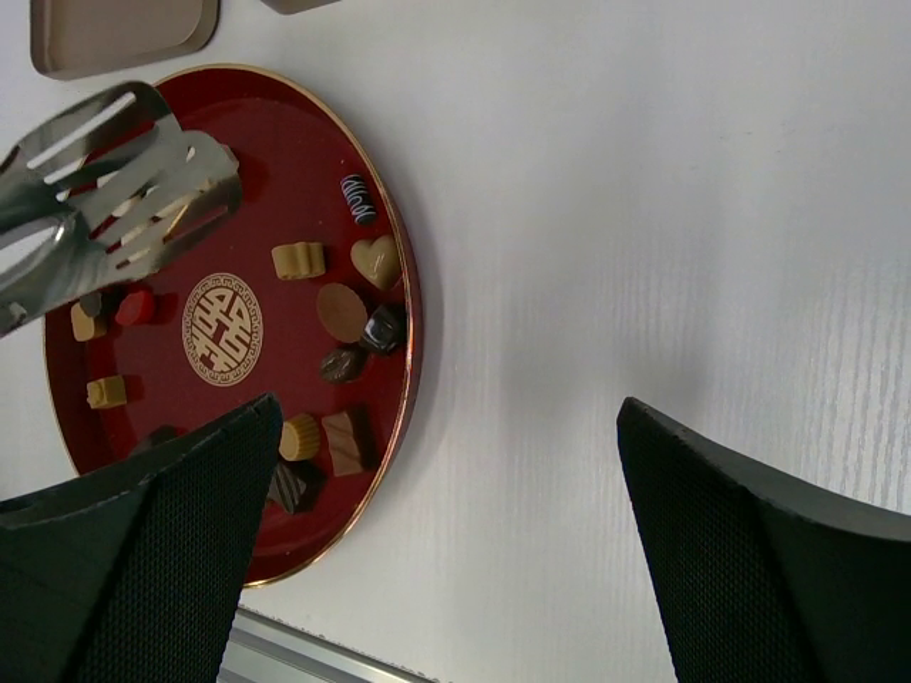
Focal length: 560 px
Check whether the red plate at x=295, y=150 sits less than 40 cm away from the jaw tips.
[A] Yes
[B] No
A
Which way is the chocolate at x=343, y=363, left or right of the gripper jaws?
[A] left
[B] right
A
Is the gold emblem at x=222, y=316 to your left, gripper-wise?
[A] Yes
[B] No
A
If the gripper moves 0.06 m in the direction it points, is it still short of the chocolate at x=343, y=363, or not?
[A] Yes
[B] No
A
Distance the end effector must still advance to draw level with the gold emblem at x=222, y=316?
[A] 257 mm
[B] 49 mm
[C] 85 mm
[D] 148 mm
D
